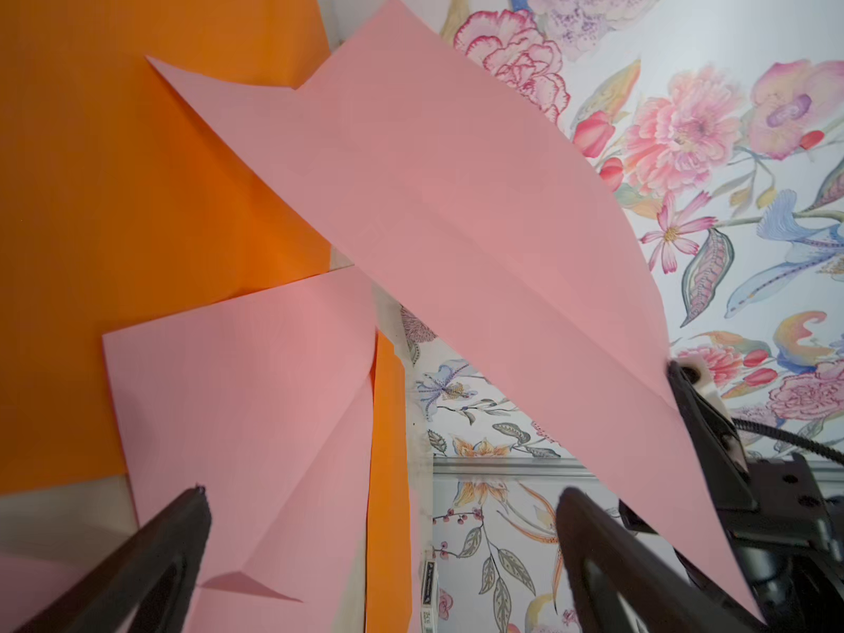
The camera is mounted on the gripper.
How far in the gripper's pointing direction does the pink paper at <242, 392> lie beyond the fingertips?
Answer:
In the pointing direction, the distance still to close between the jaws and the pink paper at <242, 392> is 6.0 cm.
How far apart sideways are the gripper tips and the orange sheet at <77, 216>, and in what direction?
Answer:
The left-right offset of the orange sheet at <77, 216> with respect to the end effector is 8.1 cm to the left.
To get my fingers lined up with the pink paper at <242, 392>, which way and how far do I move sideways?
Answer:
The lateral shift required before the jaws line up with the pink paper at <242, 392> is 6.1 cm to the left.
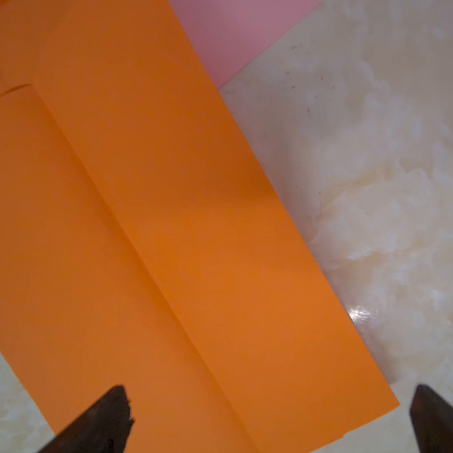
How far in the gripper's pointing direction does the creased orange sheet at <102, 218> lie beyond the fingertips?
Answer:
In the pointing direction, the distance still to close between the jaws and the creased orange sheet at <102, 218> is 12.1 cm.
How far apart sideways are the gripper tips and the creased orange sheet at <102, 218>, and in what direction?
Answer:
The left-right offset of the creased orange sheet at <102, 218> with respect to the end effector is 11.6 cm to the left.
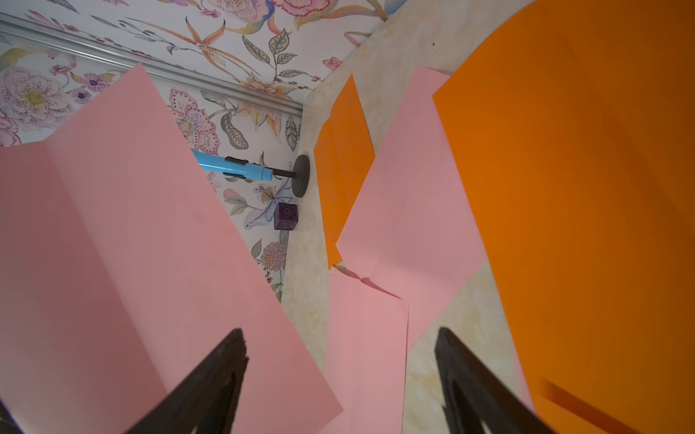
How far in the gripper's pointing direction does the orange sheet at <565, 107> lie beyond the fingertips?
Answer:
In the pointing direction, the distance still to close between the jaws and the orange sheet at <565, 107> is 12.0 cm.
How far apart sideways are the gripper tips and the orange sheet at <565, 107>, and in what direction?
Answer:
The left-right offset of the orange sheet at <565, 107> with respect to the end effector is 15.7 cm to the right.
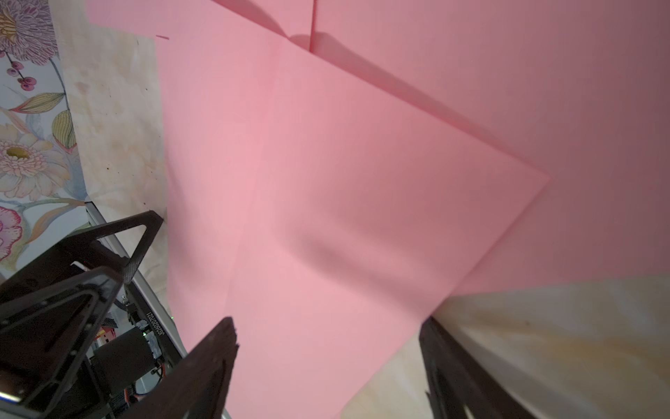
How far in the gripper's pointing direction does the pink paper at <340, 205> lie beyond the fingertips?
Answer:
In the pointing direction, the distance still to close between the jaws and the pink paper at <340, 205> is 2.8 cm.
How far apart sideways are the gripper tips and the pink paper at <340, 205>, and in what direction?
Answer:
The left-right offset of the pink paper at <340, 205> with respect to the end effector is 0.5 cm to the right.
